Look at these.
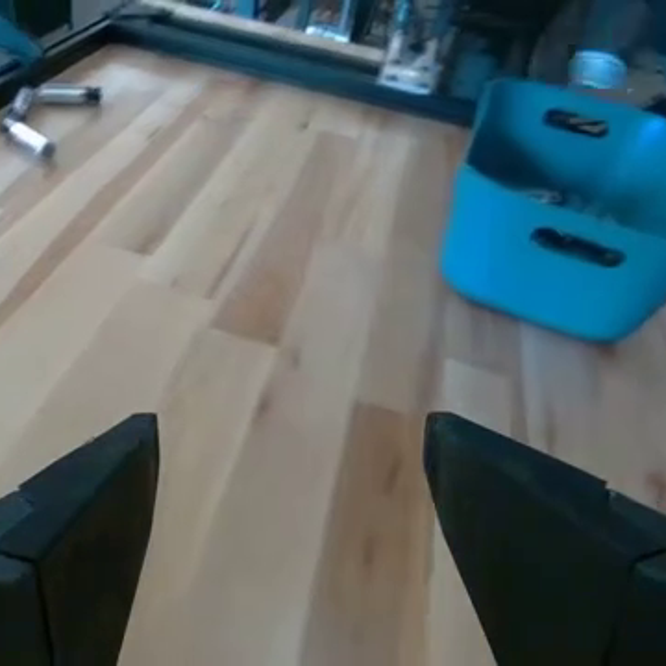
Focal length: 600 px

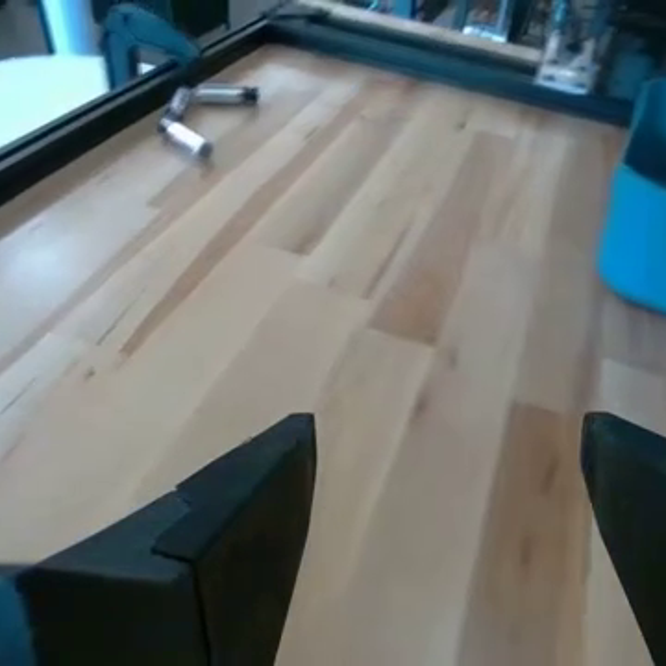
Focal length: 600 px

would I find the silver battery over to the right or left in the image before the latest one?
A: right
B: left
B
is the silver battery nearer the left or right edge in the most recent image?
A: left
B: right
A
